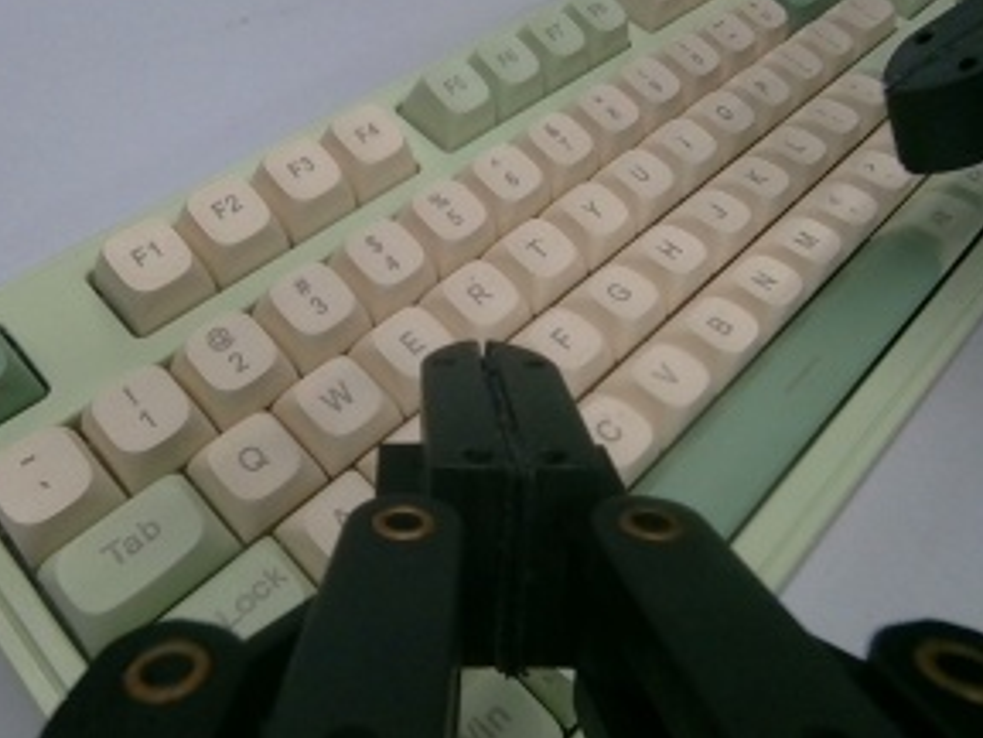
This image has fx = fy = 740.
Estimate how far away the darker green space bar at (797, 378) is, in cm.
13.5
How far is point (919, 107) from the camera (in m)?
0.133
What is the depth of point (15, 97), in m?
0.222
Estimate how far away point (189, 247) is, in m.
0.148
